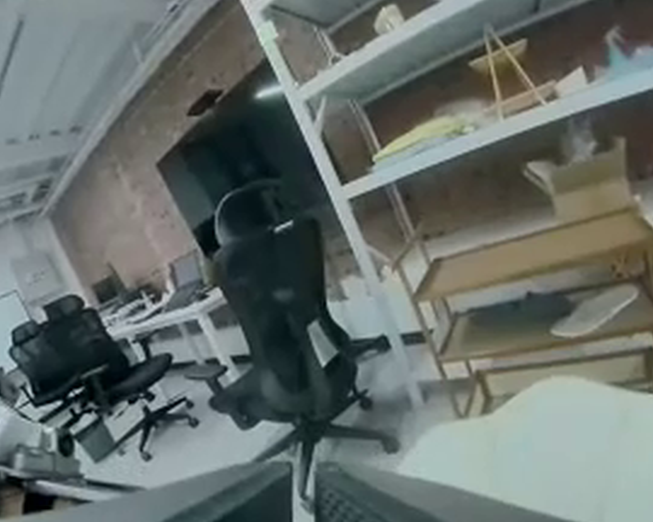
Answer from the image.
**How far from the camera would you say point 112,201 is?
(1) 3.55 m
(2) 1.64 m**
(1) 3.55 m

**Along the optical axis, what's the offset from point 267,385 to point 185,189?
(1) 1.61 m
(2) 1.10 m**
(2) 1.10 m

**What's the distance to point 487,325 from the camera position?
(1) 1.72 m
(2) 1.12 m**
(2) 1.12 m

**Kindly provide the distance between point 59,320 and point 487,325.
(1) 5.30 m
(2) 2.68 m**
(2) 2.68 m

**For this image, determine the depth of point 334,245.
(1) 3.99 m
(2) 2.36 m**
(2) 2.36 m

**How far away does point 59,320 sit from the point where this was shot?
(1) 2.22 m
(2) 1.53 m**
(1) 2.22 m

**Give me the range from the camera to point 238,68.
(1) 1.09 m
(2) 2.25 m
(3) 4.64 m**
(2) 2.25 m

